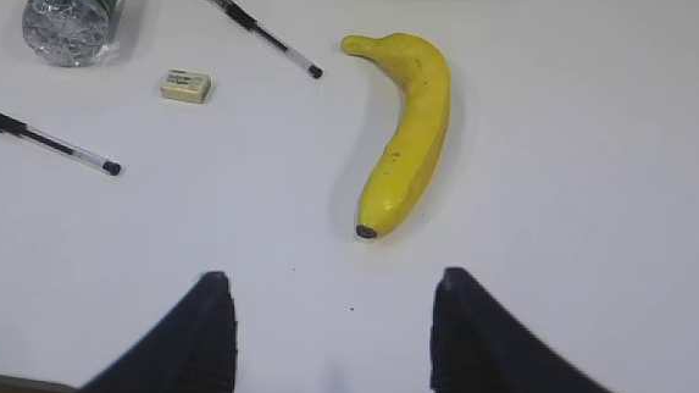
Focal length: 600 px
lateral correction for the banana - right by 6.8 cm
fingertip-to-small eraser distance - 36.2 cm
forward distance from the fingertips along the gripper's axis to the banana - 33.0 cm
